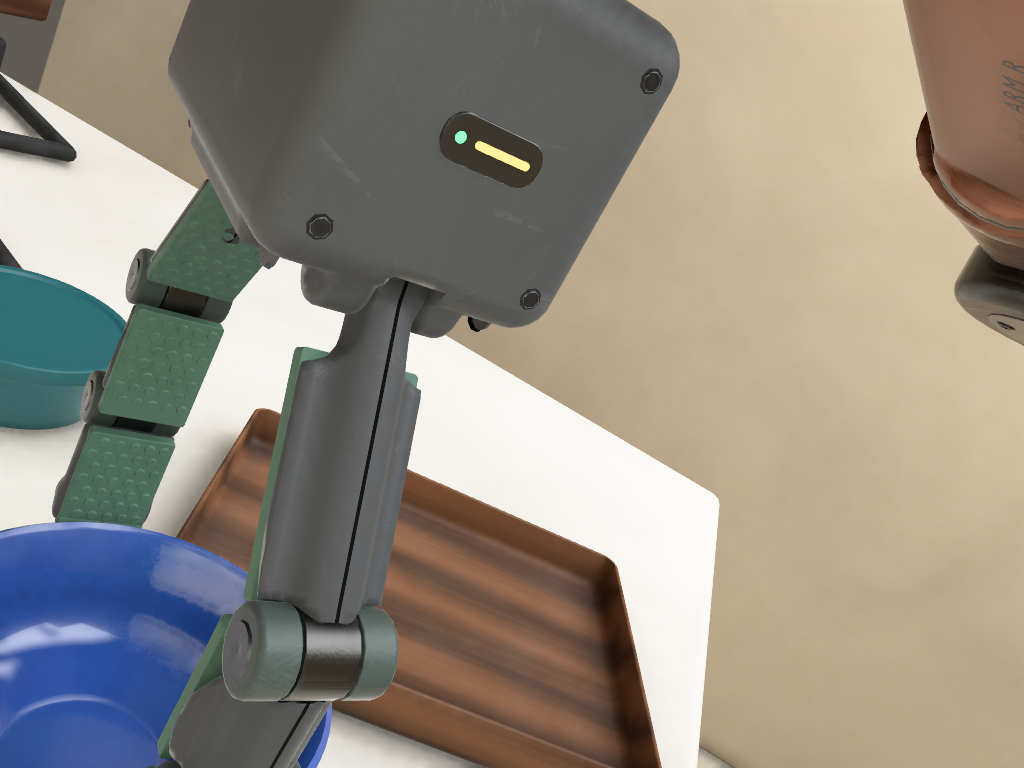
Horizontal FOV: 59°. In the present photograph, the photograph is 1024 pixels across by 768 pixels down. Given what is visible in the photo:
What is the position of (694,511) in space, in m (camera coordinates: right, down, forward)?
(0.171, 0.119, 0.844)

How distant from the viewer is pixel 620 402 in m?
1.73

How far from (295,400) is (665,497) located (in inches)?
28.26

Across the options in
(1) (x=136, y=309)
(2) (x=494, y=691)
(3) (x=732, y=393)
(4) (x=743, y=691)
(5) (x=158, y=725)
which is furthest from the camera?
(4) (x=743, y=691)

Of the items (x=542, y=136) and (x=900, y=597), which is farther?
(x=900, y=597)

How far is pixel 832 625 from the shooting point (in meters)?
1.73

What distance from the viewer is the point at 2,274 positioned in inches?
20.72

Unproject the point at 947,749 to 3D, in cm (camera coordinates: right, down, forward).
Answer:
(83.6, 70.2, 173.4)

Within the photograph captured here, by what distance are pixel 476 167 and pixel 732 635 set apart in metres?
1.78

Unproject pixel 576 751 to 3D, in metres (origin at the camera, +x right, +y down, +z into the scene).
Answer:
(0.033, 0.189, 0.464)

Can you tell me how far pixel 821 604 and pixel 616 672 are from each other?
1330 mm

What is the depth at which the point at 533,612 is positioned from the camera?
557 millimetres

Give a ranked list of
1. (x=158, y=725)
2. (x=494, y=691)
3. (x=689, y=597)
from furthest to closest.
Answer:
1. (x=689, y=597)
2. (x=494, y=691)
3. (x=158, y=725)

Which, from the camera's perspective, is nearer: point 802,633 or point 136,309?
point 136,309

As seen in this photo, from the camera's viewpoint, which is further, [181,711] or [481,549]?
[481,549]

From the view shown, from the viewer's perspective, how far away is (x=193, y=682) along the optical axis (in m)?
0.16

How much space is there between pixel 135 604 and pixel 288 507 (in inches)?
6.08

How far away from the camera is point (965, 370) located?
1566mm

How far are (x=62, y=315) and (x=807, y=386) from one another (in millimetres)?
1374

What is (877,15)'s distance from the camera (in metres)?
1.47

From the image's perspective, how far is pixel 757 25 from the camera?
151.9cm

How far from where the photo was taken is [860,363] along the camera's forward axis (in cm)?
160.6

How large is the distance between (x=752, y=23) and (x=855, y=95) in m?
0.21
